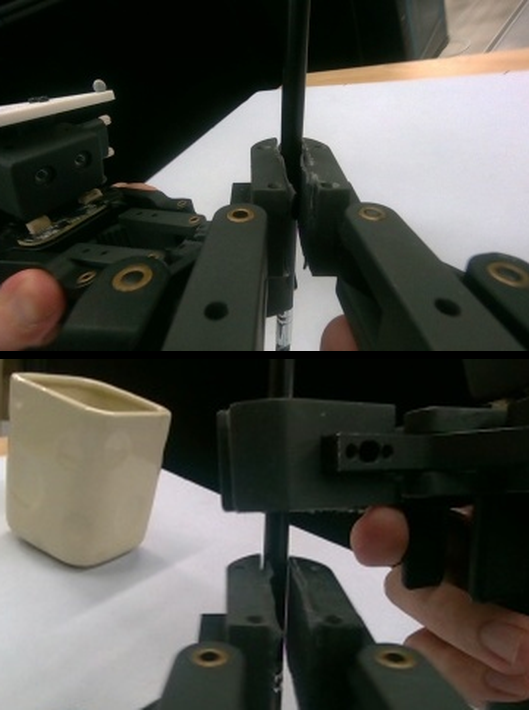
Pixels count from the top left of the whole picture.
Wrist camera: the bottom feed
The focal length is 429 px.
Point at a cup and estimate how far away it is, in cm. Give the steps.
Position in the image: (83, 469)
Edge pixels: (9, 458), (157, 487)
Span in the image = √((157 - 9)² + (487 - 458)²) = 151 px
Real span ≈ 9.6 cm
Distance from the camera = focal length · real span / span in the image = 429 · 9.6 / 151 = 27.3 cm
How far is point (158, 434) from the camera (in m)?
0.286
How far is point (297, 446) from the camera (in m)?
0.115
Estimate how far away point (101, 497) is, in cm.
26.7
